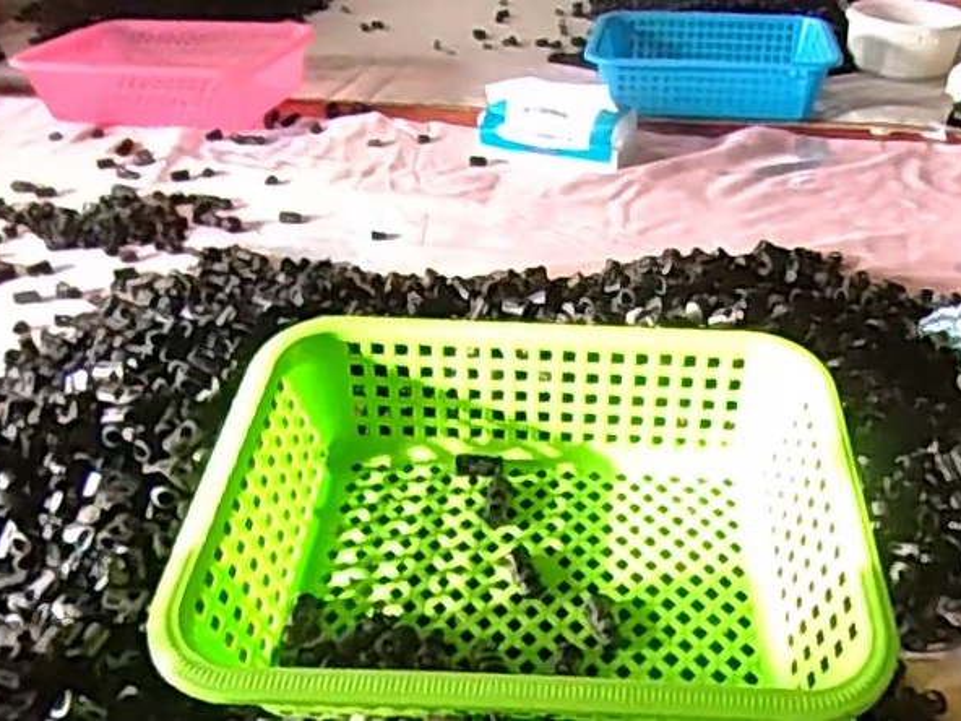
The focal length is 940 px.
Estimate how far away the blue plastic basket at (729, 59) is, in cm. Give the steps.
Opposite edges: (584, 53), (841, 63)
Real span ≈ 33.2 cm
Span in the image = sqrt((841 - 584)^2 + (63 - 53)^2) = 257 px
Distance = focal length * real span / span in the image = 940 * 33.2 / 257 = 121.4 cm
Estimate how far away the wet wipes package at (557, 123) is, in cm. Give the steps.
Opposite edges: (480, 114), (635, 130)
Real span ≈ 17.0 cm
Span in the image = sqrt((635 - 480)^2 + (130 - 114)^2) = 156 px
Distance = focal length * real span / span in the image = 940 * 17.0 / 156 = 102.4 cm
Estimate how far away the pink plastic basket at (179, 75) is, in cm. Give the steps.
Opposite edges: (11, 65), (304, 69)
Real span ≈ 36.9 cm
Span in the image = sqrt((304 - 11)^2 + (69 - 65)^2) = 293 px
Distance = focal length * real span / span in the image = 940 * 36.9 / 293 = 118.4 cm
